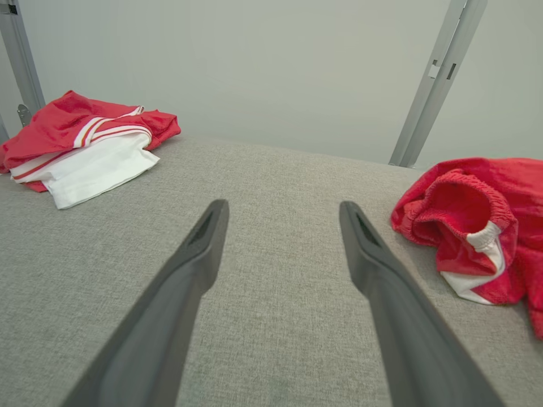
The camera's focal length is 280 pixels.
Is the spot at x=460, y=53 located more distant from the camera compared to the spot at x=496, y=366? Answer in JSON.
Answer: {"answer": true}
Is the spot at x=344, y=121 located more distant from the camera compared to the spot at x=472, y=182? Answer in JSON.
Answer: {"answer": true}
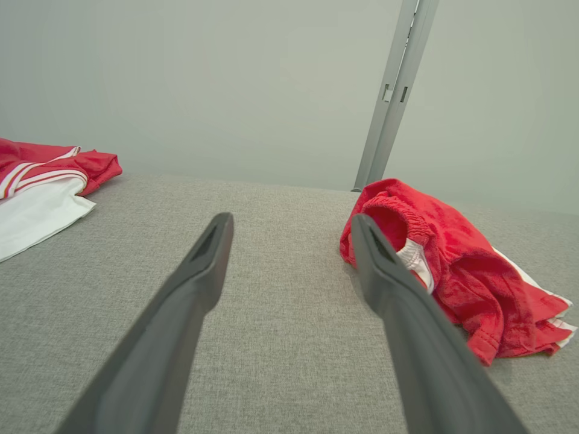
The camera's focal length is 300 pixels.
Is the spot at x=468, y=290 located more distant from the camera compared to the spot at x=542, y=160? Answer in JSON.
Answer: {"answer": false}
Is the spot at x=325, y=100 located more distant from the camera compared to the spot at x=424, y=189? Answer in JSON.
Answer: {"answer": false}
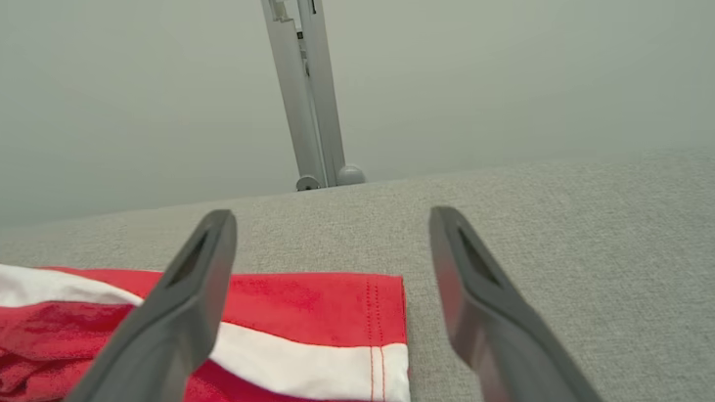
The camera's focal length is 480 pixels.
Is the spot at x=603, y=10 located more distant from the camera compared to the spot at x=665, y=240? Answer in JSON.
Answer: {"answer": true}
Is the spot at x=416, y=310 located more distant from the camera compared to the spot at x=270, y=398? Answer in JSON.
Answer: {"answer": true}
